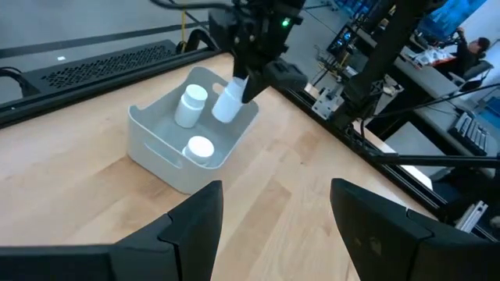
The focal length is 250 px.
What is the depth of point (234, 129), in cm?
47.5
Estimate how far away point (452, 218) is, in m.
0.63
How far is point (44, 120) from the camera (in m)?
0.33
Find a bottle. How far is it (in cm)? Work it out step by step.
Pixel: (193, 98)
Opposite edges: (182, 127), (199, 85)
Size in the image = sqrt((199 - 182)^2 + (127 - 85)^2) = 45 px
Actual size ≈ 7.7 cm
Depth = focal length * actual size / size in the image = 250 * 7.7 / 45 = 42.8 cm
